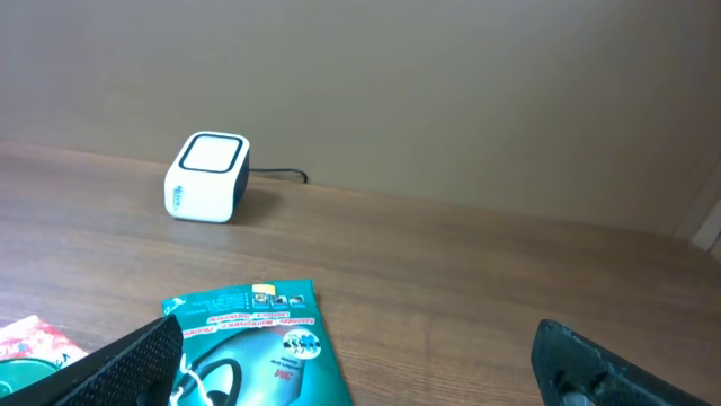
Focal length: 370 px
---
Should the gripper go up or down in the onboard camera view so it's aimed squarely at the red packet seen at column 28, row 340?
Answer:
Down.
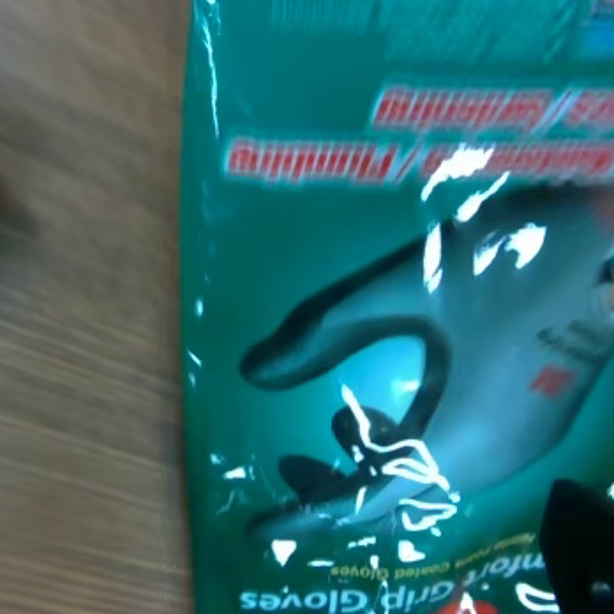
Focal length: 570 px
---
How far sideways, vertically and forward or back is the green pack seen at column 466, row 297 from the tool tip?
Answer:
It needs 4.3 cm right, 1.9 cm up and 4.0 cm forward.
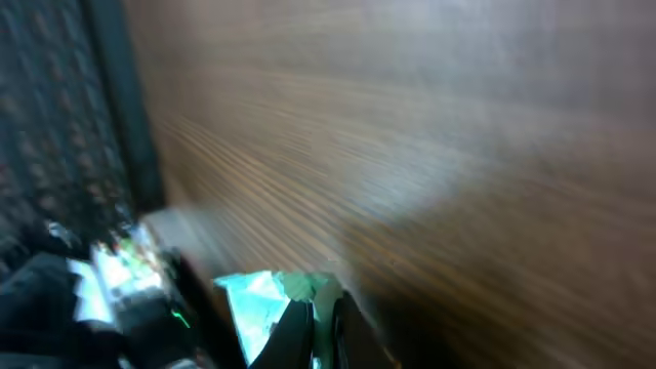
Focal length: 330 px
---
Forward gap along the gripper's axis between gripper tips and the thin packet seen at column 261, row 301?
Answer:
Something like 1.1 cm.
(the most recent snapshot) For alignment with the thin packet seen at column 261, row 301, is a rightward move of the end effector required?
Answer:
no
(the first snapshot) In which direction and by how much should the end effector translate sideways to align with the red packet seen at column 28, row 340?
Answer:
It comes to 23.1 cm left.
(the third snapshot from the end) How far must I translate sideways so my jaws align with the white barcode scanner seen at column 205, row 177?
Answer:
Around 19.9 cm left.
